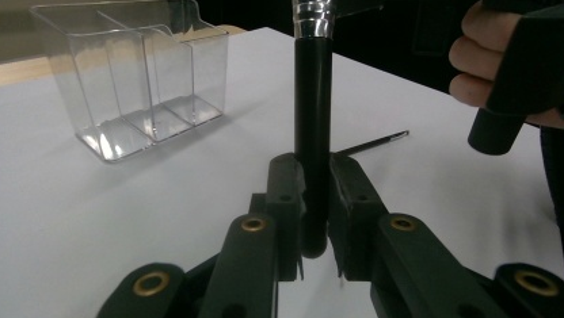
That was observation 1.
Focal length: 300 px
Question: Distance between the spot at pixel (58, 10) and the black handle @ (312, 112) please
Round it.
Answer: around 22 cm

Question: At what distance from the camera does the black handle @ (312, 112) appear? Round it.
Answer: around 8 cm

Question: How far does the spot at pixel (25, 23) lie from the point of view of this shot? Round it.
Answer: around 114 cm

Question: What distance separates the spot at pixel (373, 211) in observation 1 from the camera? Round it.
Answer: around 7 cm

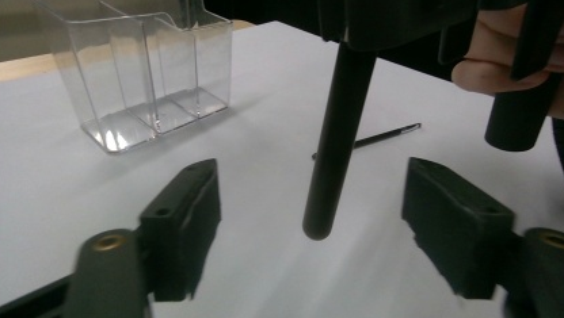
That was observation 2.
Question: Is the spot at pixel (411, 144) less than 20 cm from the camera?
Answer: no

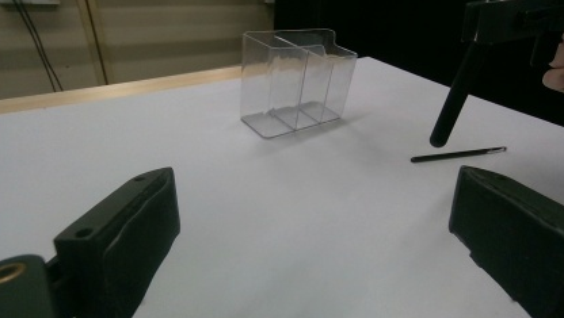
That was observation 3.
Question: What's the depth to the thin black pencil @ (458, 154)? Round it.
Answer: around 34 cm

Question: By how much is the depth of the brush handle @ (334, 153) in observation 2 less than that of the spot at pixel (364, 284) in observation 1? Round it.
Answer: 9 cm

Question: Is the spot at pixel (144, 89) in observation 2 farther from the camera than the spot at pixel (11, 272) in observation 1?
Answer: yes

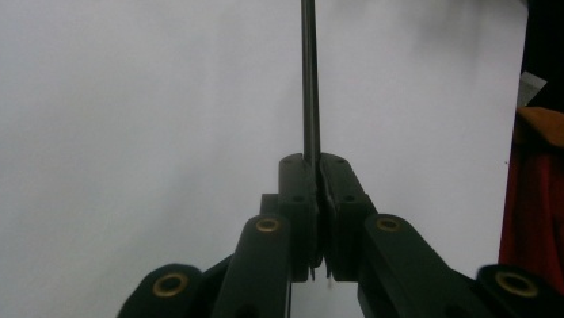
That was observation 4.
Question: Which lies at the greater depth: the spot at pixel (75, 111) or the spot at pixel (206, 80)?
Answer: the spot at pixel (206, 80)

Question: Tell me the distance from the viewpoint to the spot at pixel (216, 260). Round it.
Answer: around 14 cm

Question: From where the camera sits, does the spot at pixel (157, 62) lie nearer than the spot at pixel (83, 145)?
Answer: no

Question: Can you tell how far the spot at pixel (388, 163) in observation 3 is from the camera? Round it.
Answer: around 32 cm

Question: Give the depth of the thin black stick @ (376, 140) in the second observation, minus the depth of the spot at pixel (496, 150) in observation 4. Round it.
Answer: 8 cm

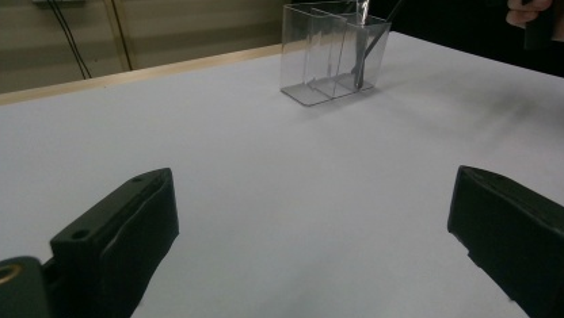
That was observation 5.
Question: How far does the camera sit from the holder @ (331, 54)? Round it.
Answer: around 32 cm

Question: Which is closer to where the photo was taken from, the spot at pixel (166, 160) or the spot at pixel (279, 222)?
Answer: the spot at pixel (279, 222)

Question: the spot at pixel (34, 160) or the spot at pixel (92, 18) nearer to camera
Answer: the spot at pixel (34, 160)

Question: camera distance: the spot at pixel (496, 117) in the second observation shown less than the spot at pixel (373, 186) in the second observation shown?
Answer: yes

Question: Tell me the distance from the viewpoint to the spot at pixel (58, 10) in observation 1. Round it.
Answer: around 20 cm

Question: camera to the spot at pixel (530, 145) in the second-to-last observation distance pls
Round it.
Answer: around 29 cm

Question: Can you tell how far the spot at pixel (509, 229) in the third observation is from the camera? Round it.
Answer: around 7 cm

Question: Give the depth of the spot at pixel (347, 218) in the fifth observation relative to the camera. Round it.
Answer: around 21 cm

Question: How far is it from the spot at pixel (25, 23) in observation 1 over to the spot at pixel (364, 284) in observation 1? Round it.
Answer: around 154 cm

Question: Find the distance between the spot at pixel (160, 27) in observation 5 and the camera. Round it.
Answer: around 138 cm

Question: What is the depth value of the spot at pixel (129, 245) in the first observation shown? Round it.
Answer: around 18 cm

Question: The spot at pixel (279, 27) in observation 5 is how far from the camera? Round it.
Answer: around 177 cm

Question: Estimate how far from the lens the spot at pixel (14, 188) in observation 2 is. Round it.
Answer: around 19 cm

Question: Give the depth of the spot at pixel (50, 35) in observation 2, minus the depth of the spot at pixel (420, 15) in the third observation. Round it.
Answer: -62 cm

